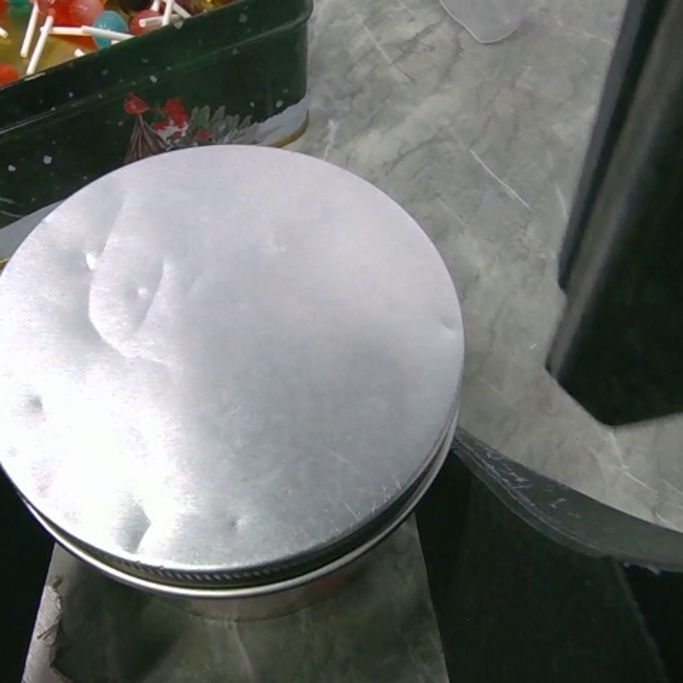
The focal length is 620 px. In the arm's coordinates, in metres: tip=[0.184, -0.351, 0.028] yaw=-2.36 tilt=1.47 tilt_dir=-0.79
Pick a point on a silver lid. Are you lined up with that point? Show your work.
Silver lid: pixel (221, 352)
Where the gripper would land if lowered vertically: (242, 417)
Gap right in the image ≈ 0.000 m
Gap up in the image ≈ -0.014 m (as if seen from straight overhead; perspective puts the point's pixel above the landing spot)
Image right, in the arm's axes = (cos(yaw), sin(yaw)) = (cos(-2.36), sin(-2.36)) = (-0.710, -0.704)
Image up, in the arm's axes = (-sin(yaw), cos(yaw)) = (0.704, -0.710)
Move = gap right · image right + gap up · image up = 0.000 · (-0.710, -0.704) + (-0.014) · (0.704, -0.710) = (-0.010, 0.010) m
Goal = tip + move = (0.184, -0.351) + (-0.010, 0.010) = (0.174, -0.341) m
Distance to move = √((-0.010)² + 0.010²) = 0.014 m
Lined up (within 0.02 m)? 0.014 < 0.02, so yes
